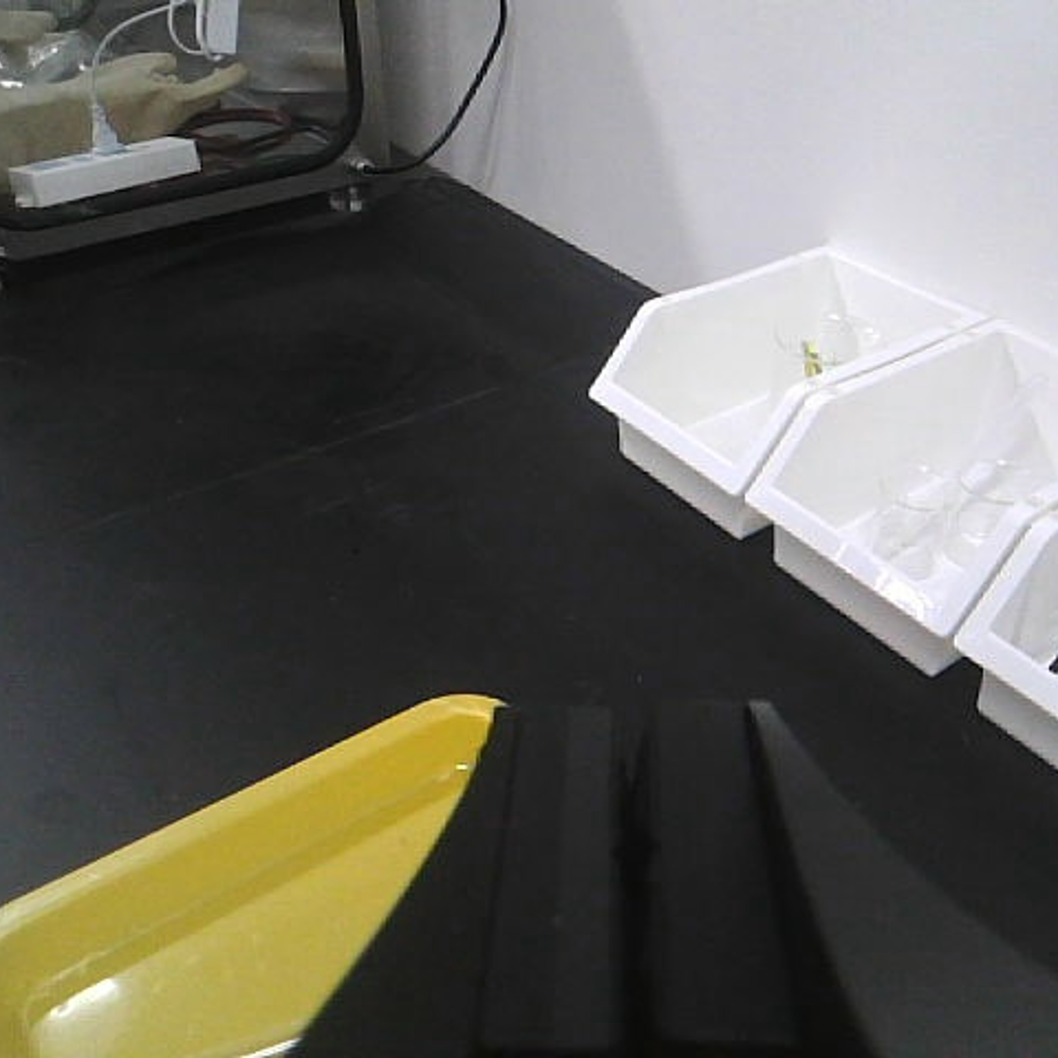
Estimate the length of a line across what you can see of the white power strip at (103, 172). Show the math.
True span ≈ 17.1 cm
Edges: (13, 191), (197, 153)
Span in pixels = √((197 − 13)² + (191 − 153)²) = 188 px
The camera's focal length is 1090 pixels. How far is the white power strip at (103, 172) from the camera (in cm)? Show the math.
Depth = focal length × true span ÷ span in pixels = 1090 × 17.1 ÷ 188 = 99.1 cm
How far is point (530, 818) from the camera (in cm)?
9.9
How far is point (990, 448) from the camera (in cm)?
76.6
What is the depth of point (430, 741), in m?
0.543
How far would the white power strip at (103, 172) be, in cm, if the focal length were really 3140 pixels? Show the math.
Depth = focal length × true span ÷ span in pixels = 3140 × 17.1 ÷ 188 = 285.6 cm
